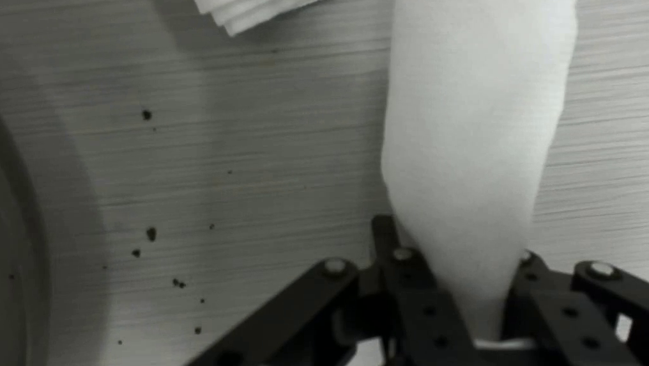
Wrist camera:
Which one is farther, camera-wise: the cloth located at 479,111 or the spot at pixel 338,243? -> spot at pixel 338,243
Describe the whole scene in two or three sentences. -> A dark two-sided gripper pinches a soft white strip, like cloth or paper, above a brushed, metallic-looking surface. Small dark specks are scattered on the left, beside a curved rim at the edge of the view. A layered white item pokes in at the top.
which is deeper the spot at pixel 37,273 or the spot at pixel 441,0 -> spot at pixel 37,273
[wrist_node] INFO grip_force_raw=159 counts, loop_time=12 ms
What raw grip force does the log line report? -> 159 counts
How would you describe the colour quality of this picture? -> Nearly monochrome, with muted greys
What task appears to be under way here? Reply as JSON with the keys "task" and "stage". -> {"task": "probably wiping dark specks off a surface", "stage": "wiping material held in the gripper, specks still present"}
Which one is more in the foreground, the spot at pixel 45,132 or the spot at pixel 283,360? -> spot at pixel 283,360
